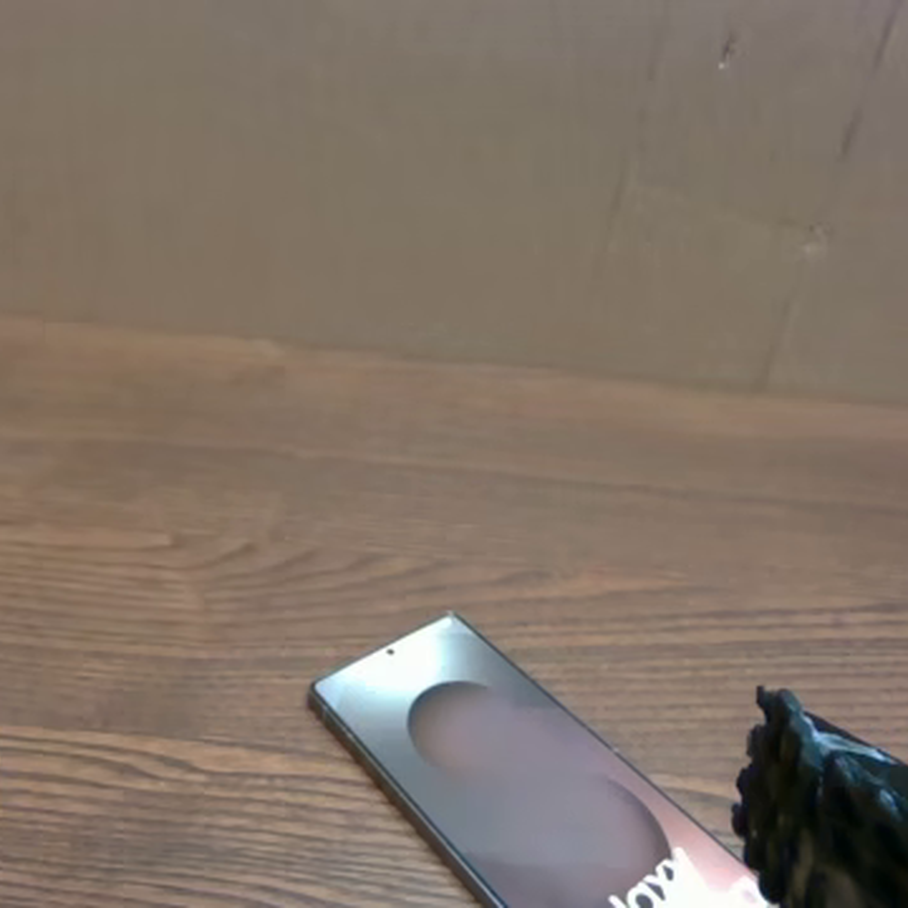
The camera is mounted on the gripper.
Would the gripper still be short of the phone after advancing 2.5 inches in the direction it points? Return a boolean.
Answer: True
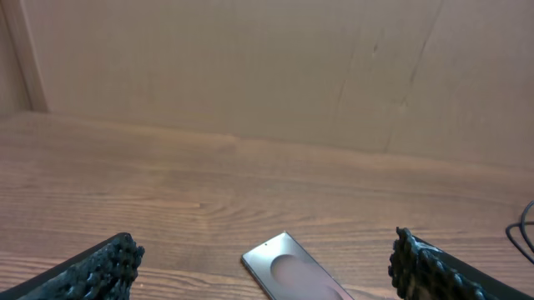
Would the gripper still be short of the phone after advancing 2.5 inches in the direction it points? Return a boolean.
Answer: True
